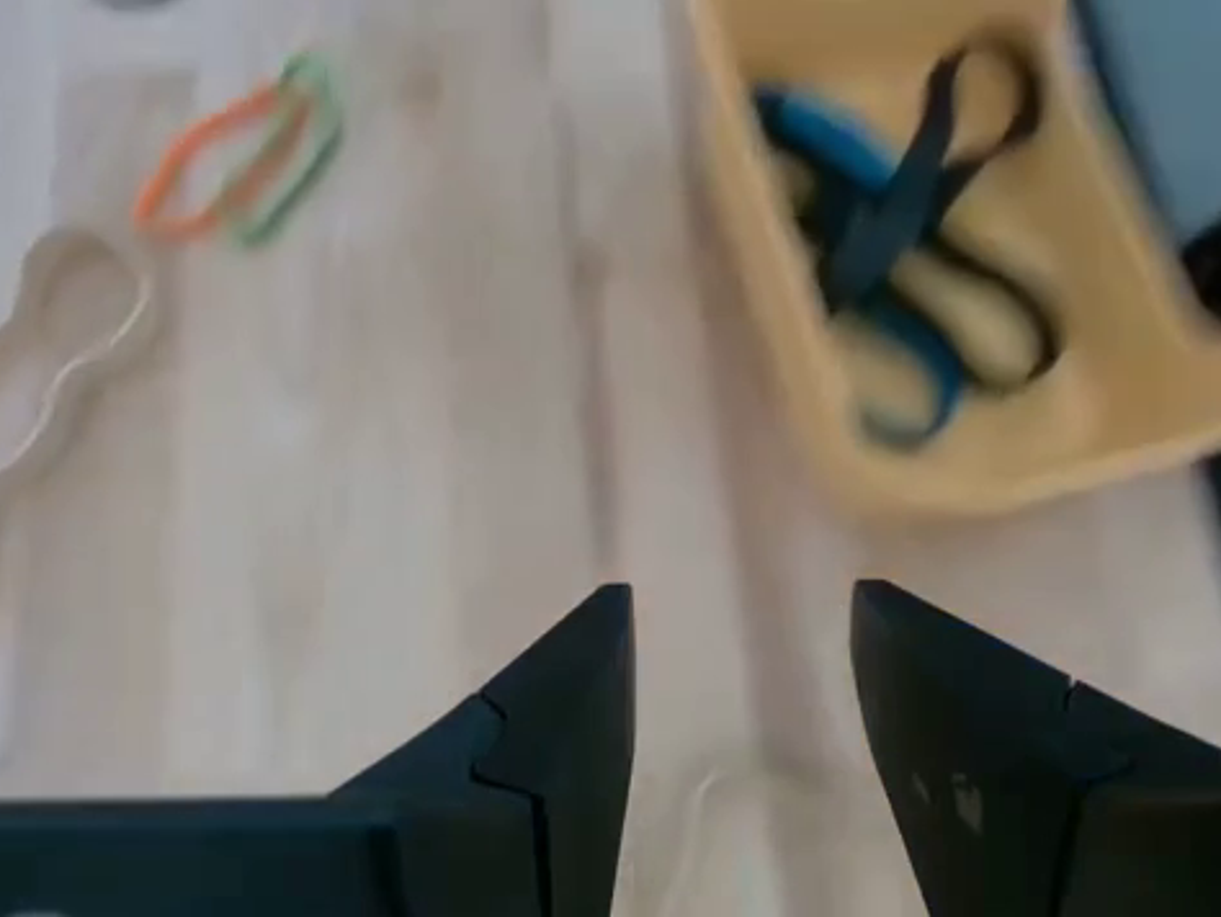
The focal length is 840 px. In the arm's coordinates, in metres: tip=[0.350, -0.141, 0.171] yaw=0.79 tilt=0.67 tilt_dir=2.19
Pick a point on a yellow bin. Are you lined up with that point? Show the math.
Yellow bin: at (1165, 385)
Spot straight below the gripper: (622, 683)
Offset right in the picture: about 0.179 m
Offset up in the picture: about 0.097 m
Picture right, in the arm's axes = (cos(yaw), sin(yaw)) = (cos(0.79), sin(0.79)) = (0.704, 0.710)
Picture up, in the arm's axes = (-sin(yaw), cos(yaw)) = (-0.710, 0.704)
Move = offset right * picture right + offset up * picture up = 0.179 * (0.704, 0.710) + 0.097 * (-0.710, 0.704) = (0.057, 0.195) m
Target = tip + move = (0.350, -0.141) + (0.057, 0.195) = (0.407, 0.054) m
Distance to move = sqrt(0.057^2 + 0.195^2) = 0.203 m
Lined up (within 0.02 m)? 0.203 >= 0.02, so no
